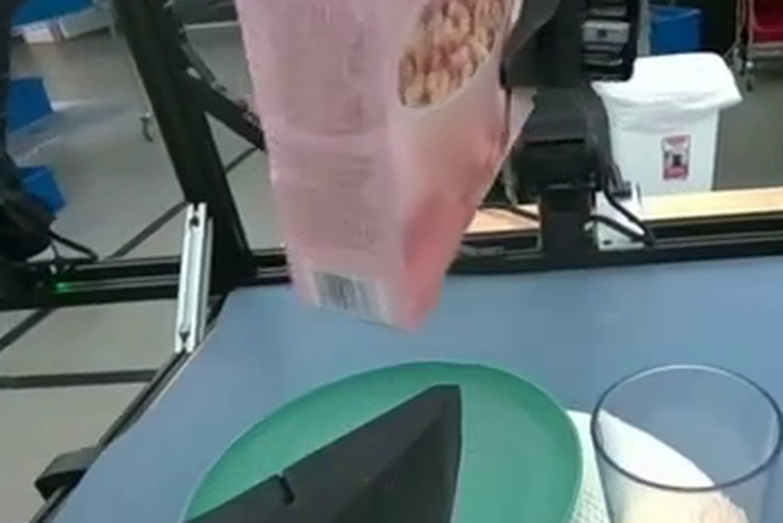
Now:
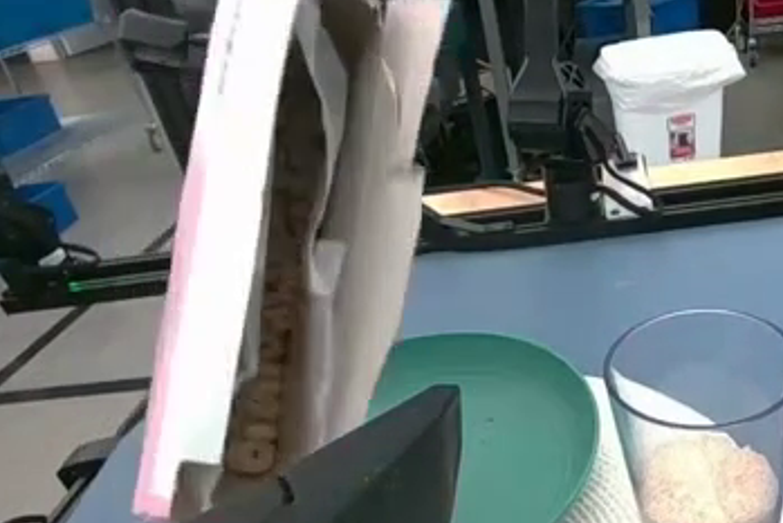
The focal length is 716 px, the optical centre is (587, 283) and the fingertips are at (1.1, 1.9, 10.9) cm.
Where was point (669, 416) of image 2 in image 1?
[651, 474]
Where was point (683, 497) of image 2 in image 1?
out of view
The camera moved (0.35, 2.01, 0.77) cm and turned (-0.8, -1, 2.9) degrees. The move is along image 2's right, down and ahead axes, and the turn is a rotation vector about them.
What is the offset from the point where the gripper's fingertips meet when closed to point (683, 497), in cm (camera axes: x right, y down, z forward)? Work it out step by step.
Same point in image 1: out of view, so can't triangulate
Estimated depth: about 30.8 cm
Right of the camera = (x - centre x) * depth / focal length = (683 - 587) * 30.8 / 716 = 4.1 cm
Down from the camera = (y - centre y) * depth / focal length = (497 - 283) * 30.8 / 716 = 9.2 cm
Offset = (right, down, depth) - fingertips = (4.1, 9.2, 30.8) - (1.1, 1.9, 10.9) = (3.0, 7.3, 19.9) cm
Between the fingers? no
